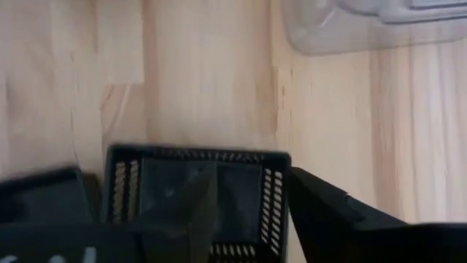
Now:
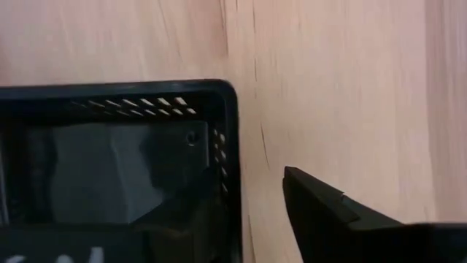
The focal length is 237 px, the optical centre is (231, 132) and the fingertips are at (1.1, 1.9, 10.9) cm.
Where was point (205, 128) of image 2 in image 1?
[260, 168]
